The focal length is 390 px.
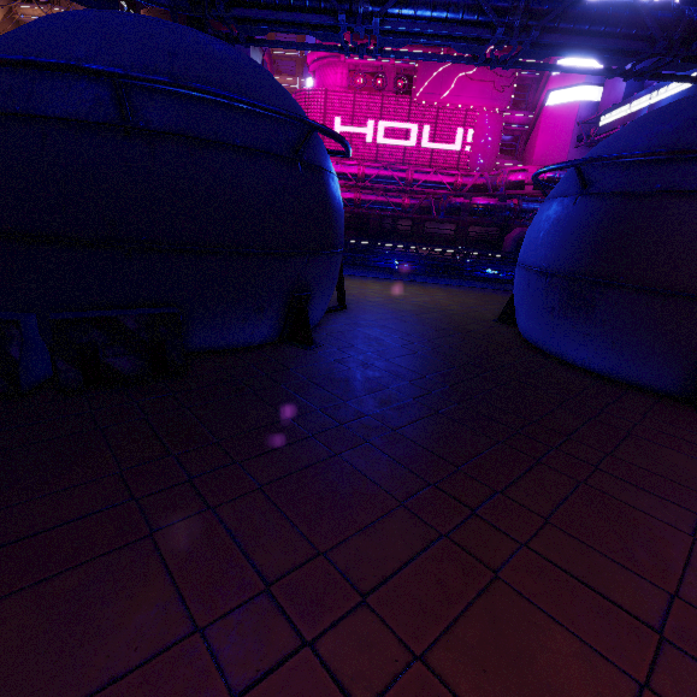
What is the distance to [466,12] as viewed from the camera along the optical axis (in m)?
12.0

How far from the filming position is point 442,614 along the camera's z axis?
245cm

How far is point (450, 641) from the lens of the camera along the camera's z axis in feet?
7.53

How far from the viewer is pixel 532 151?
37.8 meters

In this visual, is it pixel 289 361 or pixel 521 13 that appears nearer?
pixel 289 361

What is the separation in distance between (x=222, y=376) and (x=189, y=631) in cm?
372

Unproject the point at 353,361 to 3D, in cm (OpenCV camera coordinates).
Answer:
(8, 22, 669)

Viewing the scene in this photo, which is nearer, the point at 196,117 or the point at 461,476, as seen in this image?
the point at 461,476

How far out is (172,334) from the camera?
5.41 metres

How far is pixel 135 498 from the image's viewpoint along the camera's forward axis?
3.15m

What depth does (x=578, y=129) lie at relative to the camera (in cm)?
3445

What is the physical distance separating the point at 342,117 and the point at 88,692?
45.1 meters

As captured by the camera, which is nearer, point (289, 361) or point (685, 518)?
point (685, 518)

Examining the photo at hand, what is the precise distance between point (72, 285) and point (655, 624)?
7.02 meters

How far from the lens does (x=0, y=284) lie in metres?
5.49

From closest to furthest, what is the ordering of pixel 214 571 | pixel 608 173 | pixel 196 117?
pixel 214 571, pixel 196 117, pixel 608 173

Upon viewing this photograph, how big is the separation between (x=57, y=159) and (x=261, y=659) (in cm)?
598

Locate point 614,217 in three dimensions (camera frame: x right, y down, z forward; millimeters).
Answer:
(4592, -2269, 6587)

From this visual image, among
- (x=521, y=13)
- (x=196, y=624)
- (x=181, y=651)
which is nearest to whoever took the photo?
(x=181, y=651)

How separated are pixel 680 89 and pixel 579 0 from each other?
16143mm

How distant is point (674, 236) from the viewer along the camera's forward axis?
5.87m

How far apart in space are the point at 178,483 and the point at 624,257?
24.0 ft

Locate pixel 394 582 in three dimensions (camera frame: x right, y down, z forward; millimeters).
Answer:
(310, 1580, 2637)
